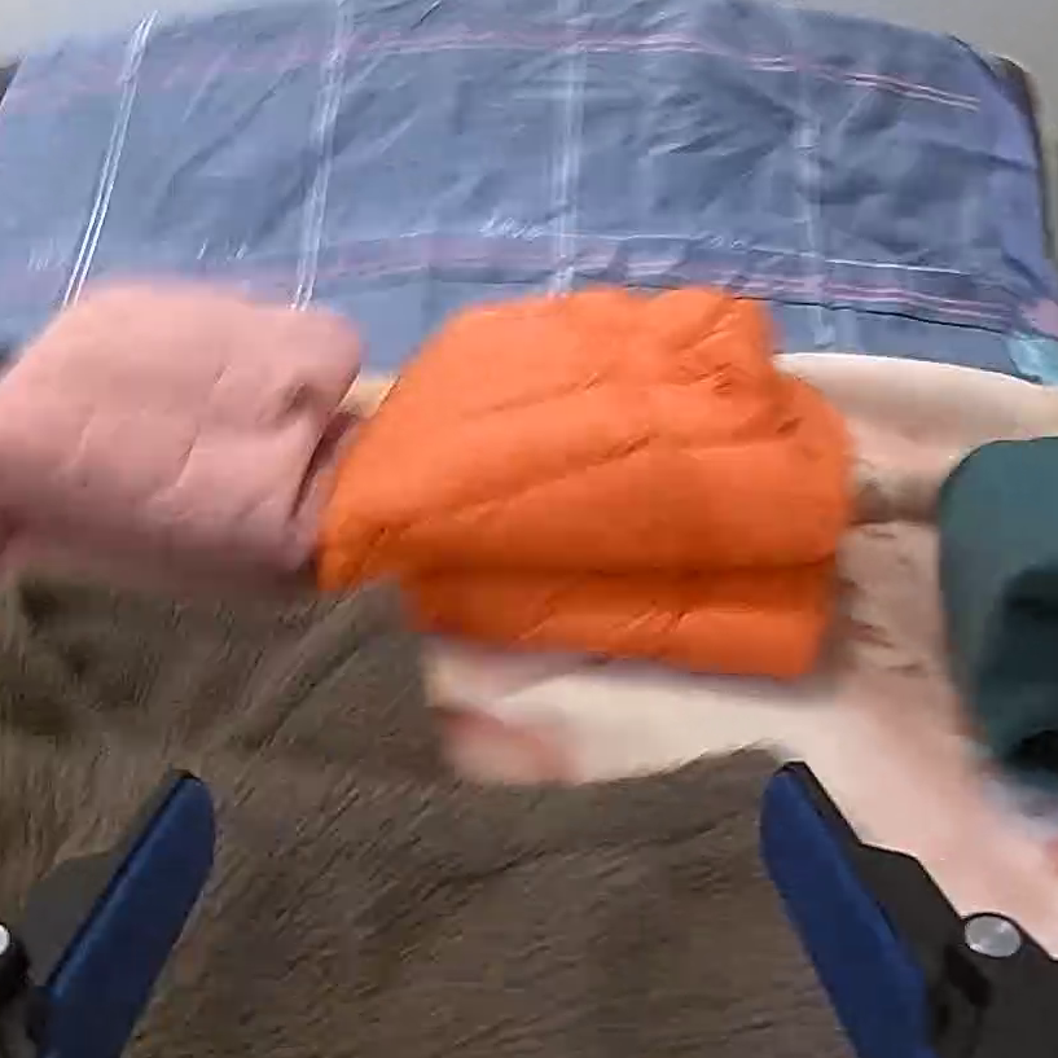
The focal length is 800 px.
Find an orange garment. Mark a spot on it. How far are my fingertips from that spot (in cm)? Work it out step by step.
Where the fingertips would meet: at (499, 787), depth ≈ 12.9 cm
Orange garment: at (601, 472), depth ≈ 31.4 cm
Ahead = object depth − fingertip depth = 31.4 − 12.9 = 18.5 cm
Right of the fingertips ≈ 4.2 cm
Down from the fingertips ≈ -7.4 cm
Straight-line distance = √(ahead² + right² + down²) = √(18.5² + 4.2² + (-7.4)²) = 20.4 cm
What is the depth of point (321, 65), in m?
0.88
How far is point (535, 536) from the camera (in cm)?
31.7
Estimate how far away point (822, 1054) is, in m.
0.16
